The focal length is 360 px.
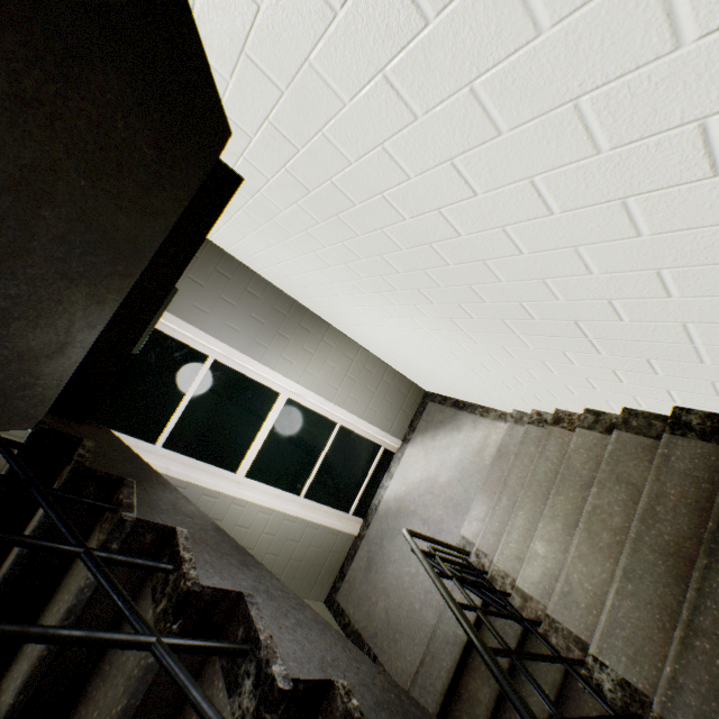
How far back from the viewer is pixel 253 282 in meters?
3.63

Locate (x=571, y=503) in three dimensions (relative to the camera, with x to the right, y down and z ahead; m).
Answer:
(1.43, 0.98, 2.43)

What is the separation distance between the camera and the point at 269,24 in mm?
1060

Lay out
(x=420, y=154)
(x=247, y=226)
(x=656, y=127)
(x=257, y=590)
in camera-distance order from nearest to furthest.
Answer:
(x=656, y=127)
(x=257, y=590)
(x=420, y=154)
(x=247, y=226)

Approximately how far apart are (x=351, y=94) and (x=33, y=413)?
5.31 feet

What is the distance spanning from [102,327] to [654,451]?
297 cm

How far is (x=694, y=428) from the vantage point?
188 cm

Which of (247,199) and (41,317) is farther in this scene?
(247,199)

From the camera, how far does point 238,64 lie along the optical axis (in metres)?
1.26

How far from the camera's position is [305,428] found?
432 centimetres

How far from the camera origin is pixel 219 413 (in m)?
3.78

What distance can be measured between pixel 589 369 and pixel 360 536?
142 inches

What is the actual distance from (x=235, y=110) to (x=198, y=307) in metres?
2.22

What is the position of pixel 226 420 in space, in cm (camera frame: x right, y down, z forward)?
(-142, 65, 383)

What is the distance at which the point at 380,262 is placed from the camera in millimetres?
2119

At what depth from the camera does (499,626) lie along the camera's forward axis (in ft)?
10.4

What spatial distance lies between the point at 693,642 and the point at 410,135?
220cm

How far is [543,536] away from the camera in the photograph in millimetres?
2461

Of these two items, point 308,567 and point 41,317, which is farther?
point 308,567

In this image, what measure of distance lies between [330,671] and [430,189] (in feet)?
5.11

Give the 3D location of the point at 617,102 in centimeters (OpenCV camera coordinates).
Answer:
(59, -59, 82)

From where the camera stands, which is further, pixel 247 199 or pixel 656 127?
pixel 247 199

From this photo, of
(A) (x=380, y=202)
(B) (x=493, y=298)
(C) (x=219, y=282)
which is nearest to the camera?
(A) (x=380, y=202)
